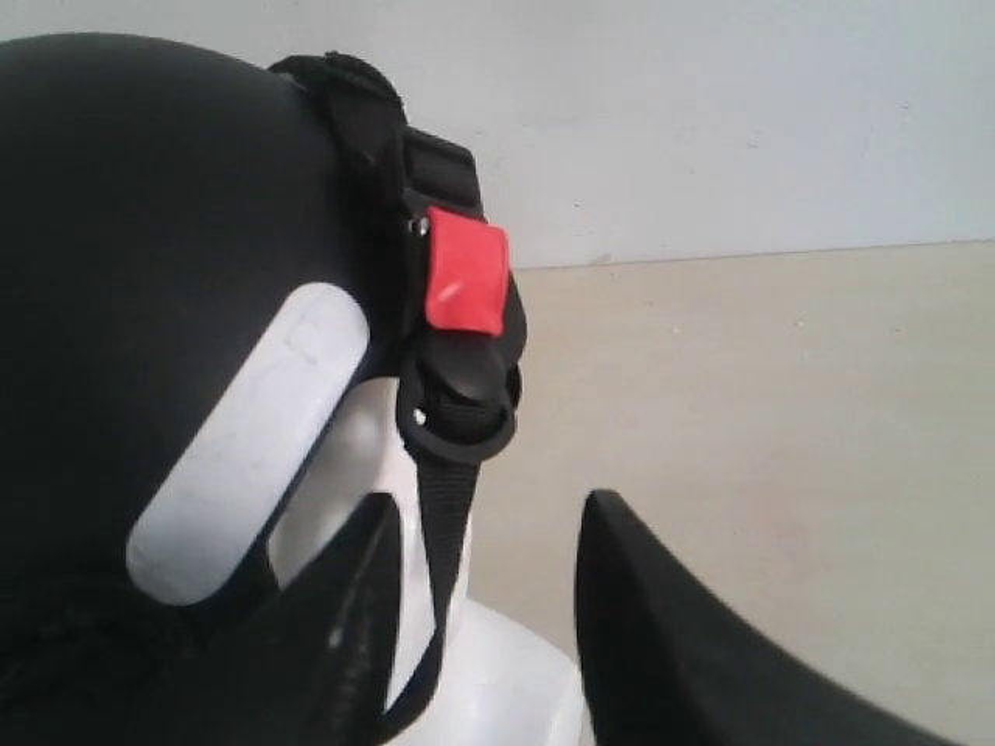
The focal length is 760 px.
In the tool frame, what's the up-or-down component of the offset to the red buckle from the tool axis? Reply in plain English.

3.2 centimeters up.

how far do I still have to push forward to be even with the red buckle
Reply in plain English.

Around 5.5 centimeters to go.

